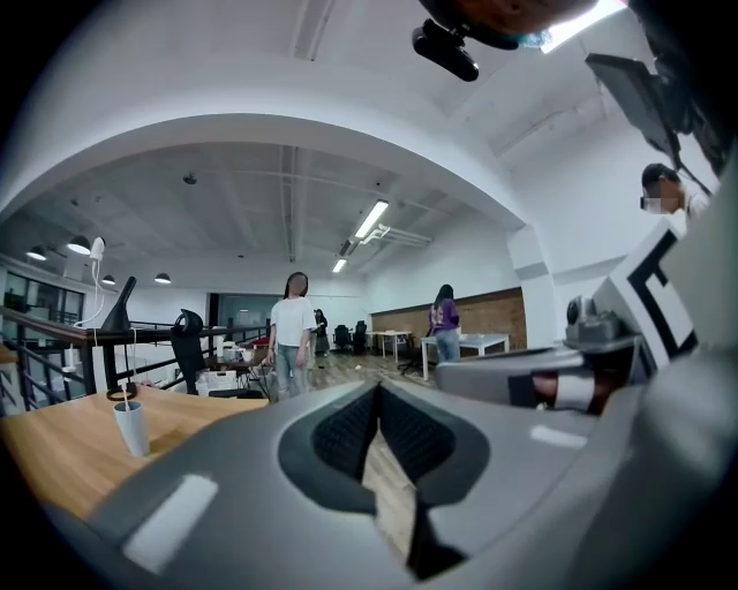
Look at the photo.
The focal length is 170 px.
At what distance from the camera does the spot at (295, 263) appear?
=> 5.73 meters
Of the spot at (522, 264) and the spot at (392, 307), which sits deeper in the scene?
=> The spot at (392, 307)
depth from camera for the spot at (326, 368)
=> 3.89 meters
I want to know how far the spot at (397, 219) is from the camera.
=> 3.50 meters
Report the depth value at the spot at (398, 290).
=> 4.77 meters
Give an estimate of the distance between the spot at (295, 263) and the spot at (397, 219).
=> 3.95 meters
